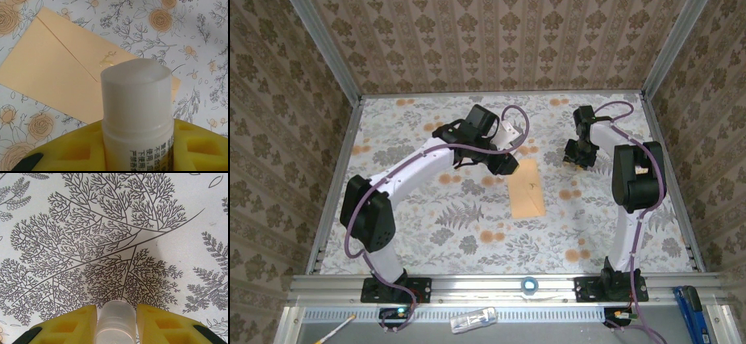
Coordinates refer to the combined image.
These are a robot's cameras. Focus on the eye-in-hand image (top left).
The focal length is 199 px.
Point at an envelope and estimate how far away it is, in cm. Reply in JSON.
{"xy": [58, 72], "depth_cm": 25.0}
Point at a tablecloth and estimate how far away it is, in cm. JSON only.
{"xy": [215, 10], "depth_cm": 35.3}
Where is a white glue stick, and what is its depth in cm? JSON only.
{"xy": [136, 103], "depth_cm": 5.7}
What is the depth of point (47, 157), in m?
0.062
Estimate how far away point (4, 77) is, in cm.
23.1
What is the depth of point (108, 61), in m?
0.271
